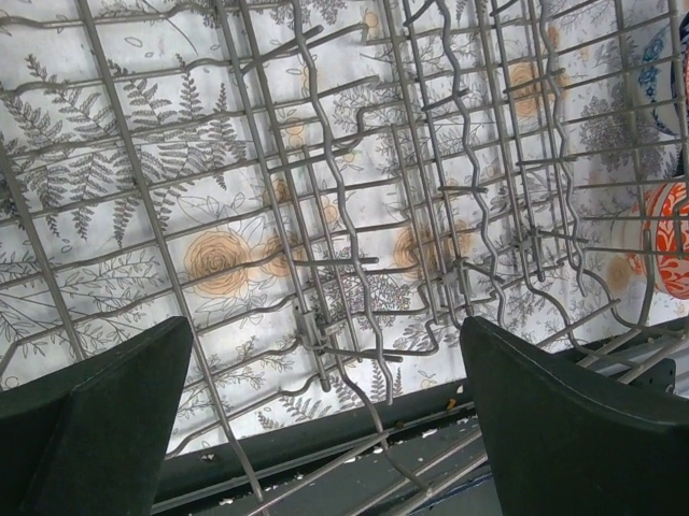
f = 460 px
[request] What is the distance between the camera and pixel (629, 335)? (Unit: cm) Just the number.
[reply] 46.9
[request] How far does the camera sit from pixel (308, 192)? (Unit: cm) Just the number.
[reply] 30.2
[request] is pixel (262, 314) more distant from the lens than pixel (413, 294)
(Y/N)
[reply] N
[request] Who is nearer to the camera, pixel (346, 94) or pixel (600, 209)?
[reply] pixel (346, 94)
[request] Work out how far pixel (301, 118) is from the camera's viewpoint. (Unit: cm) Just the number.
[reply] 29.5
